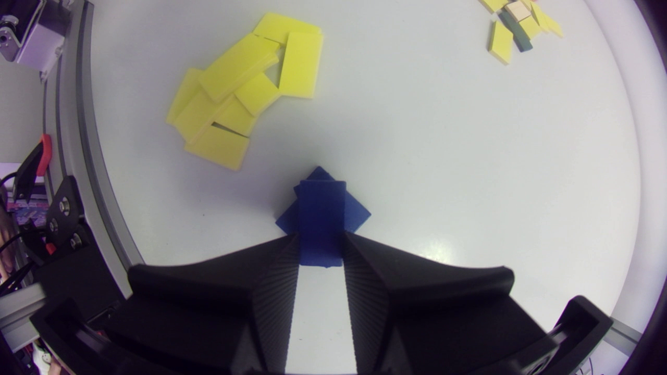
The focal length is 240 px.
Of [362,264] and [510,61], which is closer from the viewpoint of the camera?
[362,264]

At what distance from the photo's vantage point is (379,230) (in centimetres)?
14.3

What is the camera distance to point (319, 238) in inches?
5.16

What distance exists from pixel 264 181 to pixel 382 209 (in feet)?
0.24

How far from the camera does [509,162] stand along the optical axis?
0.467 ft

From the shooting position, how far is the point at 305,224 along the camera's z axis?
13.1 centimetres

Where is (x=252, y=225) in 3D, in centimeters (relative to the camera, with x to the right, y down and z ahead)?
(-4.4, 3.1, 14.2)

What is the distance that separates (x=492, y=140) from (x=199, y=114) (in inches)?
7.88

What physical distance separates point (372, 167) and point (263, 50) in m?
0.09

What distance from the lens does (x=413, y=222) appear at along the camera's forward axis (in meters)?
0.14

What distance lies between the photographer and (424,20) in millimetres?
140

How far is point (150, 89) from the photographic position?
0.14 metres

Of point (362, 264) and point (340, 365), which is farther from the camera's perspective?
point (340, 365)

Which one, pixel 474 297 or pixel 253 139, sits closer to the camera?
pixel 474 297

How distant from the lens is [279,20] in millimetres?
134

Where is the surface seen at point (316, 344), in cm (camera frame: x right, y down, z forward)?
(-0.6, 12.5, 14.4)

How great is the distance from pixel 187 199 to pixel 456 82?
0.20 meters

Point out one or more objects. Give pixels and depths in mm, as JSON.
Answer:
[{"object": "blue brick", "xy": [321, 218], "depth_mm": 131}]
